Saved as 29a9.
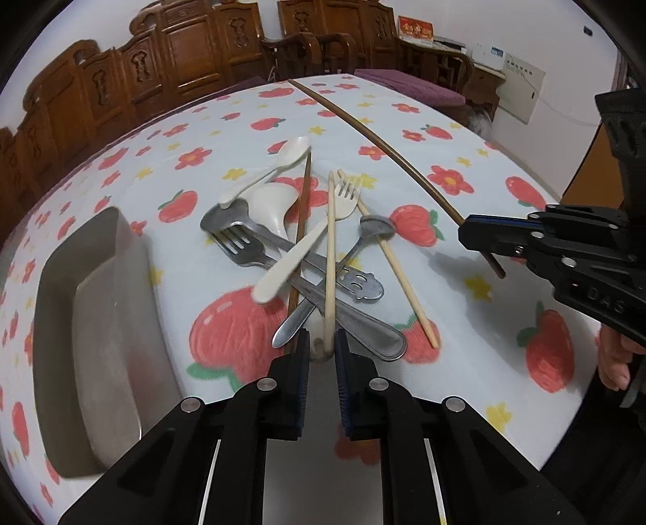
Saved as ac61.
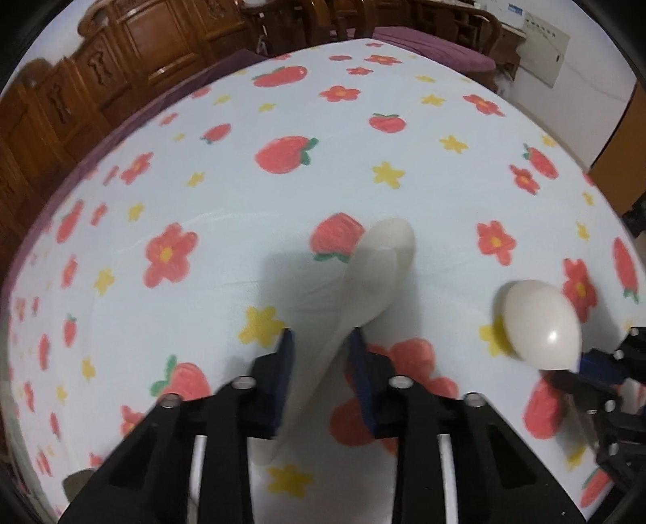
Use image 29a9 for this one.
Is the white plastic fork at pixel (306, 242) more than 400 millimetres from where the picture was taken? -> Nope
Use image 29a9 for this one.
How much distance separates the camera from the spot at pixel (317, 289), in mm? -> About 166 millimetres
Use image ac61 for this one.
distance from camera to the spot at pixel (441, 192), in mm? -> About 159 millimetres
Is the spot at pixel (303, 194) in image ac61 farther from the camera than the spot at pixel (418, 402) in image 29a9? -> Yep
